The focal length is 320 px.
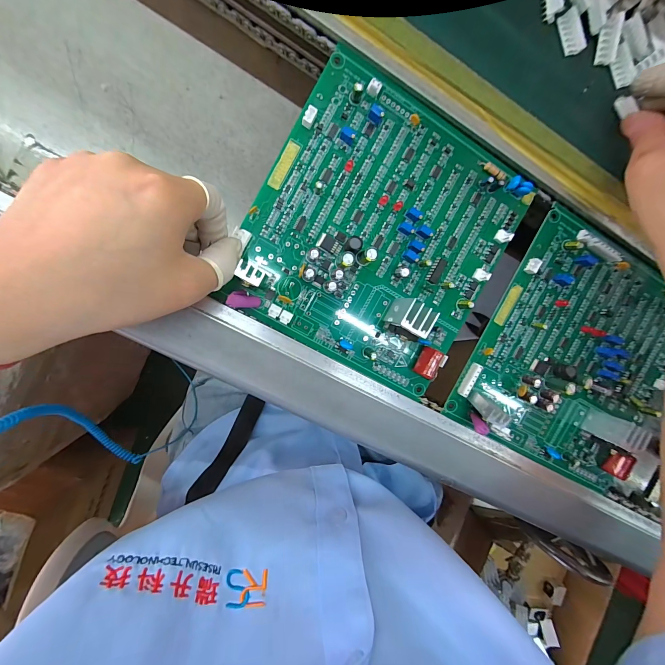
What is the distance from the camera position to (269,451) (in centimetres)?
34.3

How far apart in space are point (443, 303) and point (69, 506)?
88.2cm

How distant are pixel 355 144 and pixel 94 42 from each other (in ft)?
0.86

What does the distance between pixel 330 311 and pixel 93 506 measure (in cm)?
95.5

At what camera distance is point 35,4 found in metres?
0.27

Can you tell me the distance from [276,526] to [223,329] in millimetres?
133

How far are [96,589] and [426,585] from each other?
0.17 meters

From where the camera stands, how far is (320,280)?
22.8 cm

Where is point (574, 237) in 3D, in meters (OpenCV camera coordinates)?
(0.191, -0.075, 0.252)

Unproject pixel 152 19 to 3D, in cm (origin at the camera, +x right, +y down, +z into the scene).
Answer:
(-16.1, -28.0, 28.4)

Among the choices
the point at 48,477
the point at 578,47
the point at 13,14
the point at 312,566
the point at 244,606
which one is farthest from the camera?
the point at 48,477

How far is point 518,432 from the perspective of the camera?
0.27 metres

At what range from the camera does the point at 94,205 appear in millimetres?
130

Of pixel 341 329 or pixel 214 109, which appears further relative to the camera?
pixel 214 109

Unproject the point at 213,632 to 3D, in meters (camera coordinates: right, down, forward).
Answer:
(-0.057, 0.145, 0.154)

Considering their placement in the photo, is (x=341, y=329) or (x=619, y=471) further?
(x=619, y=471)

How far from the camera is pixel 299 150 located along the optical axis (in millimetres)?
217

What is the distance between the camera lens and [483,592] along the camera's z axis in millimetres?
185

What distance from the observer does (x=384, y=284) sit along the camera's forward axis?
9.27 inches

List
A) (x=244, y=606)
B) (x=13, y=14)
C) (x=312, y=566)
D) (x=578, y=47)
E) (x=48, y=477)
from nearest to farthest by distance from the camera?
(x=244, y=606)
(x=312, y=566)
(x=578, y=47)
(x=13, y=14)
(x=48, y=477)

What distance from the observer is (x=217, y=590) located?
0.17 metres

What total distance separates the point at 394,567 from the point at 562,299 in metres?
0.23

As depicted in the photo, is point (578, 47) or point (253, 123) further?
point (253, 123)
